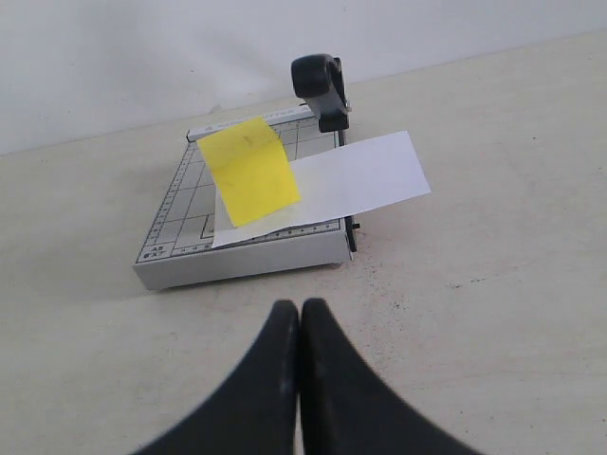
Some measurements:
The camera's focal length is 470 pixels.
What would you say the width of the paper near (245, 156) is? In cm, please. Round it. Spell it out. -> six centimetres
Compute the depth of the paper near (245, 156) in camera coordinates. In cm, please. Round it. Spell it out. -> thirty-six centimetres
